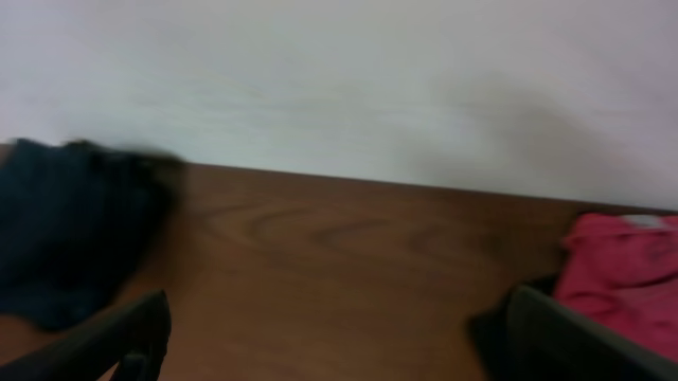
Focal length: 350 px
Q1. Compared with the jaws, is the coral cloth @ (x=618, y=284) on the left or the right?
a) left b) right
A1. b

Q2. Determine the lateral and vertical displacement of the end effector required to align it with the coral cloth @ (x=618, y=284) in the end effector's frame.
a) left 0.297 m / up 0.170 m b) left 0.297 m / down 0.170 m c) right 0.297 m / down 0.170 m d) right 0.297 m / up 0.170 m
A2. c

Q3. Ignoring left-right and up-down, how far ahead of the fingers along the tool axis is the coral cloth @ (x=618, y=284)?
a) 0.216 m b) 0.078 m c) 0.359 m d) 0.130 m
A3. a

